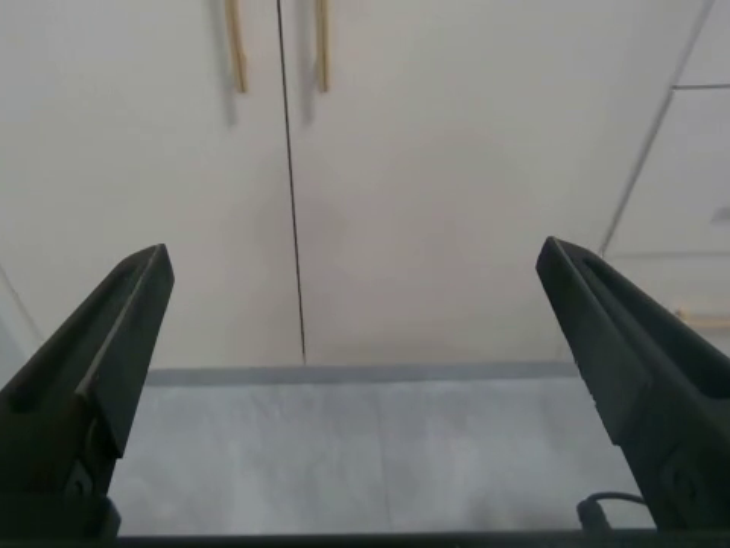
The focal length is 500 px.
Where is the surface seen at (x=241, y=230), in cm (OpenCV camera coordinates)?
(-15.2, -5.3, 59.1)

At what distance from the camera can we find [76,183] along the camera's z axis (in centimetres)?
53.5

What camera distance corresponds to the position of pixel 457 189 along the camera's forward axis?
0.582 m

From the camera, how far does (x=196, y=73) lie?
1.553 feet

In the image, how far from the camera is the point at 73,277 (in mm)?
616

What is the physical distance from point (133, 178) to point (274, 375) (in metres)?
0.426

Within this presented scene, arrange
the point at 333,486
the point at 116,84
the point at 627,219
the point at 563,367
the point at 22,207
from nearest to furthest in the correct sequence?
the point at 116,84, the point at 22,207, the point at 627,219, the point at 333,486, the point at 563,367

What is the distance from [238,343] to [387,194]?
0.319m

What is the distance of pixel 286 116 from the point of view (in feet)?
1.674

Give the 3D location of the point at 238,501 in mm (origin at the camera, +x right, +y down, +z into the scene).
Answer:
(-186, 332, 700)

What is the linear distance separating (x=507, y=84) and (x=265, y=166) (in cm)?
26.4

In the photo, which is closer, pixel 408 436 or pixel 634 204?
pixel 634 204

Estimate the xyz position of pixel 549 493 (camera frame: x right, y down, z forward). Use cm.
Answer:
(27.0, 32.5, 74.7)

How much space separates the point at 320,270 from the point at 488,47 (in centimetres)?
31.5

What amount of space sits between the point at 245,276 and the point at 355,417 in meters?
0.321

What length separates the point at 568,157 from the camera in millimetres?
570

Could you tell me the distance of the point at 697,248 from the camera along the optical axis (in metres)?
0.676

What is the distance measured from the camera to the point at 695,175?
0.603m

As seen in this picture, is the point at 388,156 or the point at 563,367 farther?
the point at 563,367

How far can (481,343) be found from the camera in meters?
0.754

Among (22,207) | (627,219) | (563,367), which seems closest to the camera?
(22,207)

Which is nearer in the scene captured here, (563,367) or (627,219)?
(627,219)

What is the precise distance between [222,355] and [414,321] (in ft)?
0.949
